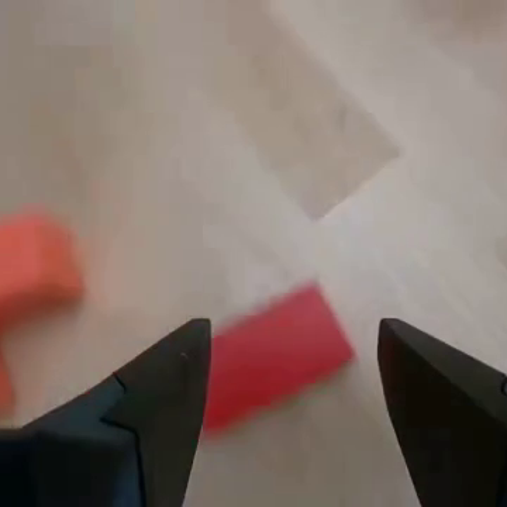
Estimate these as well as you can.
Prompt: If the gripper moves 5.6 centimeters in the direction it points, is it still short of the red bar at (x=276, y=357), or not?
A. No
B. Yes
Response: A.

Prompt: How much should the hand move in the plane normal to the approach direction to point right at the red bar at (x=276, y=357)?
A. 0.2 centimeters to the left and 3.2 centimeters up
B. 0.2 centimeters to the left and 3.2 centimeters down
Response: B.

